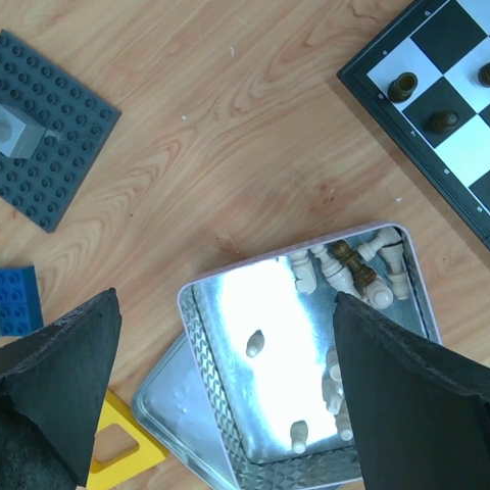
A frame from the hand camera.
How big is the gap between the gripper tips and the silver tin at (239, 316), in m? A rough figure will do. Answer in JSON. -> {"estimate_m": 0.23}
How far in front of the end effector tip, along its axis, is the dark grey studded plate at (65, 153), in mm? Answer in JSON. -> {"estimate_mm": 221}
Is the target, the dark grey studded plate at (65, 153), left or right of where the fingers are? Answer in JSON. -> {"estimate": "left"}
